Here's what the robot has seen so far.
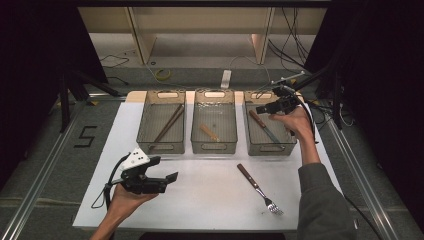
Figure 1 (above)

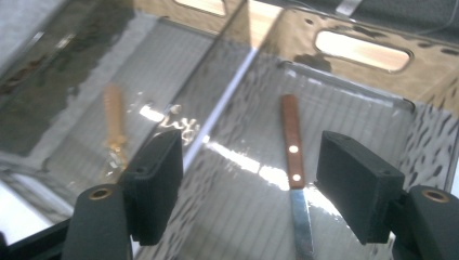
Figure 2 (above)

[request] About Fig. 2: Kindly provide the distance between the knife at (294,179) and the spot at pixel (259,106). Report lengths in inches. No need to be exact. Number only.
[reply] 3
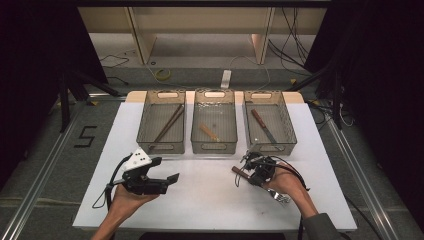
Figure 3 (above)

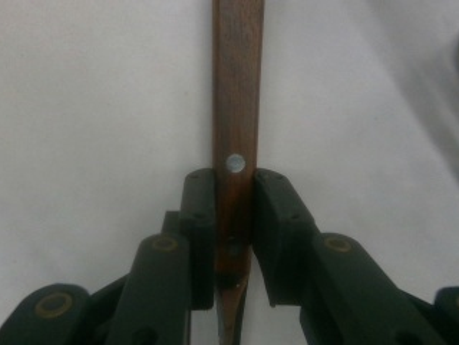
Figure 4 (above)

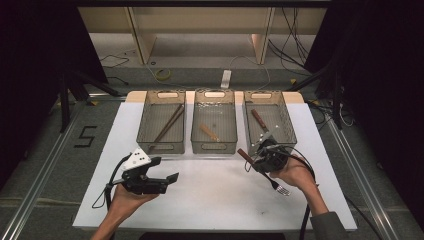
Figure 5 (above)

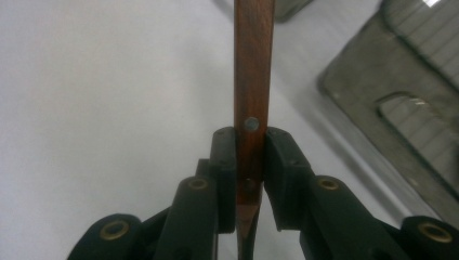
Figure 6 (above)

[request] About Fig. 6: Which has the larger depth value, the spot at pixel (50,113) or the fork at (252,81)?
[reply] spot at pixel (50,113)
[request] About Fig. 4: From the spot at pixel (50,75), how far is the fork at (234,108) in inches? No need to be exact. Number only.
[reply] 3
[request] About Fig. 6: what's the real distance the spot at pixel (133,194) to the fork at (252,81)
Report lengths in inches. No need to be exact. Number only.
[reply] 5
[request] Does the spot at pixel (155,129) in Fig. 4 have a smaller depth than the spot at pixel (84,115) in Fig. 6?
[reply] Yes
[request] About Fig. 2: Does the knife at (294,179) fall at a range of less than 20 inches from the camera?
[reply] Yes
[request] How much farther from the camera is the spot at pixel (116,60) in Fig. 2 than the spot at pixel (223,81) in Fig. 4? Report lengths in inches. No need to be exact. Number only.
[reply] 9
